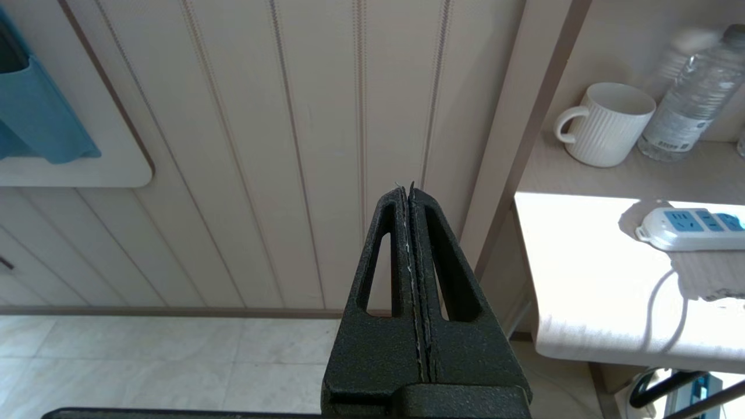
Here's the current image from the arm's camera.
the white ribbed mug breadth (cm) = 8.9
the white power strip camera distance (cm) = 44.1
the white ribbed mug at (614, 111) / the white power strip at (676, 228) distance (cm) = 16.3
